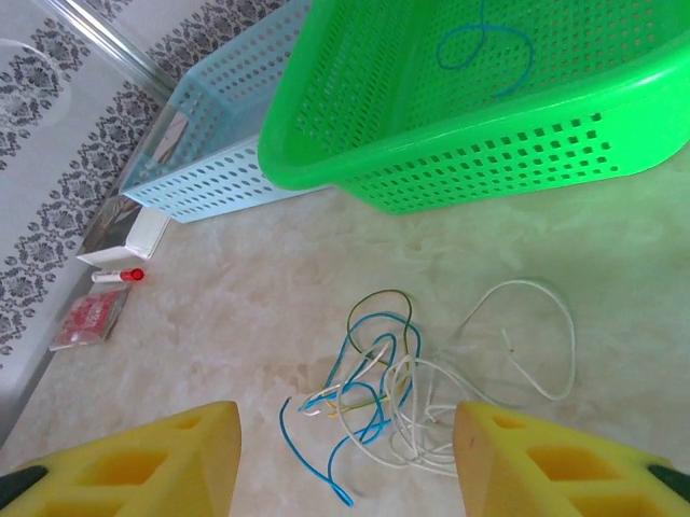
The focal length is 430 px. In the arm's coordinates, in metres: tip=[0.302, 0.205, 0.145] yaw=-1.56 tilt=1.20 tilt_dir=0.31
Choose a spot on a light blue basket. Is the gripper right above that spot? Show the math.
Light blue basket: pixel (209, 175)
Going straight down, the gripper lands at: (538, 499)
Error right in the image ≈ -0.206 m
Error up in the image ≈ 0.282 m
Image right, in the arm's axes = (cos(yaw), sin(yaw)) = (cos(-1.56), sin(-1.56)) = (0.011, -1.000)
Image up, in the arm's axes = (-sin(yaw), cos(yaw)) = (1.000, 0.011)
Move = error right × image right + error up × image up = -0.206 × (0.011, -1.000) + 0.282 × (1.000, 0.011) = (0.280, 0.209) m
Target = tip + move = (0.302, 0.205) + (0.280, 0.209) = (0.582, 0.414) m
Length of the move = √(0.280² + 0.209²) = 0.349 m
Lined up (within 0.02 m)? 0.349 ≥ 0.02, so no
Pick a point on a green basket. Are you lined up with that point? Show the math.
Green basket: pixel (413, 135)
Going straight down, the gripper lands at: (538, 499)
Error right in the image ≈ 0.012 m (measured parallel to the ground, though from here the point appears left of the landing spot)
Error up in the image ≈ 0.134 m
Image right, in the arm's axes = (cos(yaw), sin(yaw)) = (cos(-1.56), sin(-1.56)) = (0.011, -1.000)
Image up, in the arm's axes = (-sin(yaw), cos(yaw)) = (1.000, 0.011)
Move = error right × image right + error up × image up = 0.012 × (0.011, -1.000) + 0.134 × (1.000, 0.011) = (0.134, -0.011) m
Target = tip + move = (0.302, 0.205) + (0.134, -0.011) = (0.436, 0.194) m
Length of the move = √(0.134² + (-0.011)²) = 0.134 m
Lined up (within 0.02 m)? 0.134 ≥ 0.02, so no
